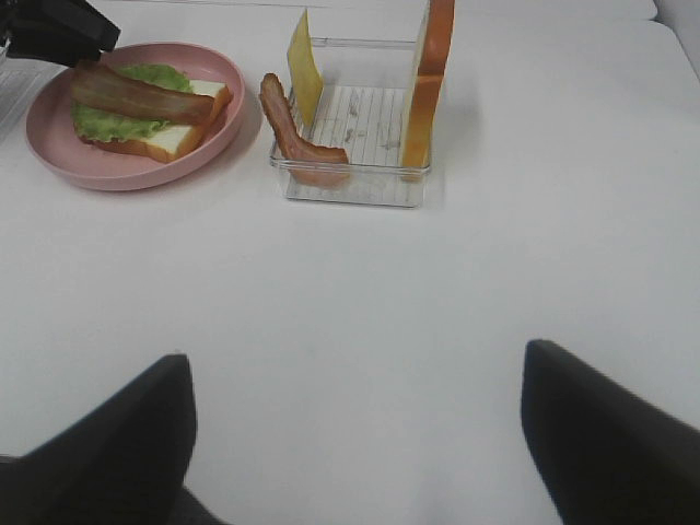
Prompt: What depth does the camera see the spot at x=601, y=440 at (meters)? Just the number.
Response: 0.089

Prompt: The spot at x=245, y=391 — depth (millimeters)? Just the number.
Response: 365

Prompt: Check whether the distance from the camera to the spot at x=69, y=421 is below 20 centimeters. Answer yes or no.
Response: No.

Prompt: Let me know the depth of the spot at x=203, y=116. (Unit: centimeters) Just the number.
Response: 50.9

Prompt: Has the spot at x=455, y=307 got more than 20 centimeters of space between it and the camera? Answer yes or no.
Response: Yes.

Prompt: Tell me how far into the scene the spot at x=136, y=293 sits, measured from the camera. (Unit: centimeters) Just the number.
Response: 41.7

